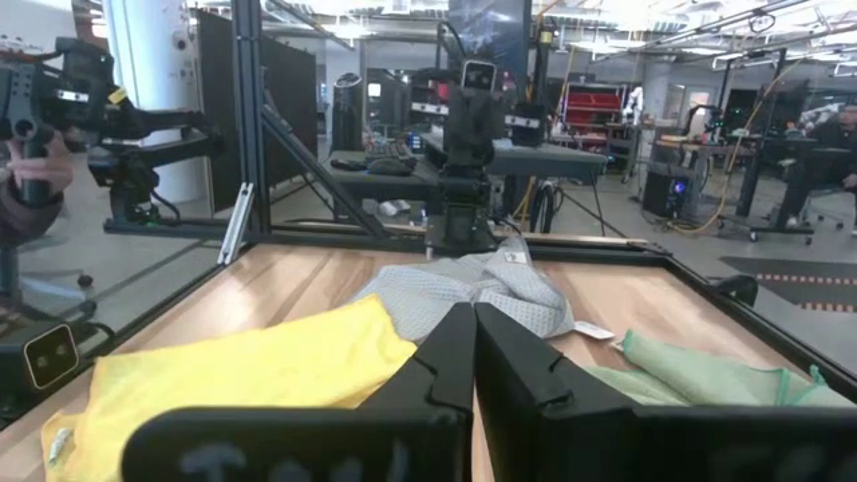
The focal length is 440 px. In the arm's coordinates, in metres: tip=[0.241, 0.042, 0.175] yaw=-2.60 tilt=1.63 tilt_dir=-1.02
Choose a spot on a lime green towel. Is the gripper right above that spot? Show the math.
Lime green towel: pixel (683, 376)
Where the gripper would land: below the image
Gap right in the image ≈ 0.245 m
Gap up in the image ≈ 0.255 m
Image right, in the arm's axes = (cos(yaw), sin(yaw)) = (cos(-2.60), sin(-2.60)) = (-0.857, -0.516)
Image up, in the arm's axes = (-sin(yaw), cos(yaw)) = (0.516, -0.857)
Move = gap right * image right + gap up * image up = 0.245 * (-0.857, -0.516) + 0.255 * (0.516, -0.857) = (-0.078, -0.345) m
Target = tip + move = (0.241, 0.042) + (-0.078, -0.345) = (0.163, -0.303) m
Distance to move = sqrt((-0.078)^2 + (-0.345)^2) = 0.354 m
Lined up (within 0.02 m)? 0.354 >= 0.02, so no
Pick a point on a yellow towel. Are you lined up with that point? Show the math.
Yellow towel: pixel (314, 362)
Where the gripper would land: below the image
Gap right in the image ≈ -0.109 m
Gap up in the image ≈ 0.273 m
Image right, in the arm's axes = (cos(yaw), sin(yaw)) = (cos(-2.60), sin(-2.60)) = (-0.857, -0.516)
Image up, in the arm's axes = (-sin(yaw), cos(yaw)) = (0.516, -0.857)
Move = gap right * image right + gap up * image up = -0.109 * (-0.857, -0.516) + 0.273 * (0.516, -0.857) = (0.234, -0.178) m
Target = tip + move = (0.241, 0.042) + (0.234, -0.178) = (0.475, -0.136) m
Distance to move = sqrt(0.234^2 + (-0.178)^2) = 0.294 m
Lined up (within 0.02 m)? 0.294 >= 0.02, so no
